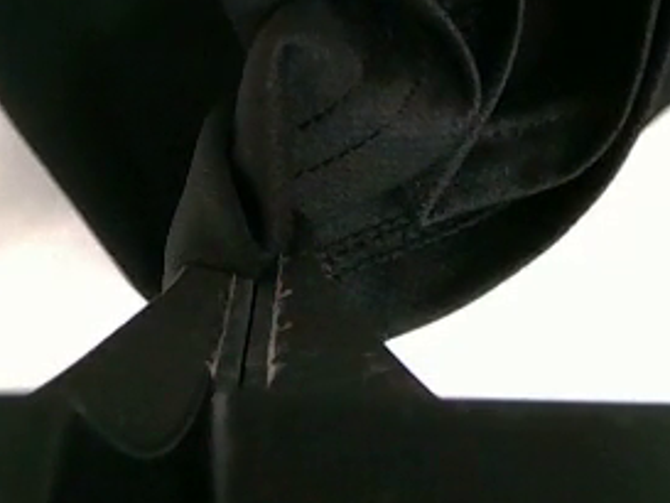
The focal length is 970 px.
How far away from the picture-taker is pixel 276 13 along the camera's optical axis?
0.491 ft

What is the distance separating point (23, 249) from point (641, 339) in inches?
9.04

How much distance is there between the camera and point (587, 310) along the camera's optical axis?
33.3 cm

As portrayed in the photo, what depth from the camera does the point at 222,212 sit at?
136 millimetres

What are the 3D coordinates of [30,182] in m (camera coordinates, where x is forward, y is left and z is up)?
(0.212, 0.068, 0.015)

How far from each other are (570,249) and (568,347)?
1.68 inches

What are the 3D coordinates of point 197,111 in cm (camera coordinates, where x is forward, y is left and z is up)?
(21.9, 3.2, 3.2)

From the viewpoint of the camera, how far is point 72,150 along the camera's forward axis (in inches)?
8.31

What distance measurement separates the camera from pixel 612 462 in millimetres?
34

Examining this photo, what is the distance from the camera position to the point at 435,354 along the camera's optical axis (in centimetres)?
30.8

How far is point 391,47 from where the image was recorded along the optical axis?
15.3 centimetres

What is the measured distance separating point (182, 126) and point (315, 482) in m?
0.193

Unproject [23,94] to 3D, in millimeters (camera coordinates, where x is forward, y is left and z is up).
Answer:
(199, 66, 33)

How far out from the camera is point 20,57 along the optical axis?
19.5 cm

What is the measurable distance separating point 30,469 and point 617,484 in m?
0.021

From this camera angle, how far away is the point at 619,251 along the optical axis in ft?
1.061

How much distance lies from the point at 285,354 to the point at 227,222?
0.048 meters

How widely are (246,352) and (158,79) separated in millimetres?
132
